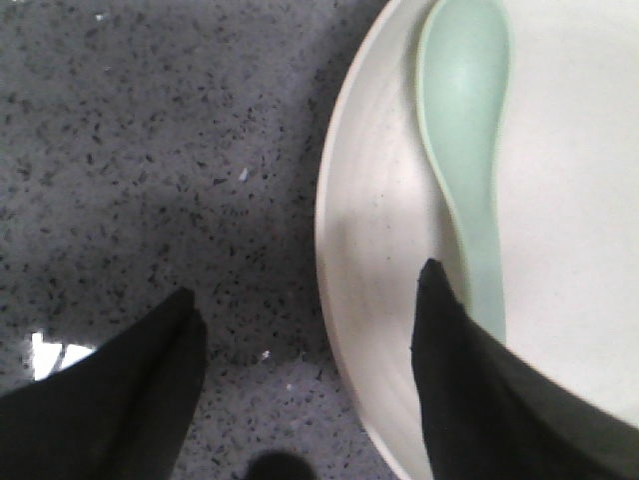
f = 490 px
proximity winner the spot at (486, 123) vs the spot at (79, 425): the spot at (79, 425)
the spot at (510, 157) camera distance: 0.19 m
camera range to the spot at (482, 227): 0.17 m
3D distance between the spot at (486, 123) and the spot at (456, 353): 0.10 m
